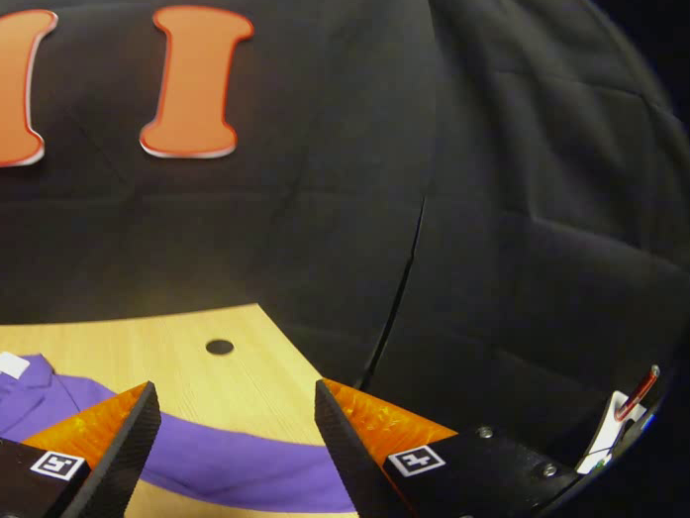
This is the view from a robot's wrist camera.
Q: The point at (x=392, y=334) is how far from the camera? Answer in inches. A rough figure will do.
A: Approx. 35 in
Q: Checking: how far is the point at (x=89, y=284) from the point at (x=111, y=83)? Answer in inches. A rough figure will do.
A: Approx. 17 in
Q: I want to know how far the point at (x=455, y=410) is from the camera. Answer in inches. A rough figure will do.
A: Approx. 31 in
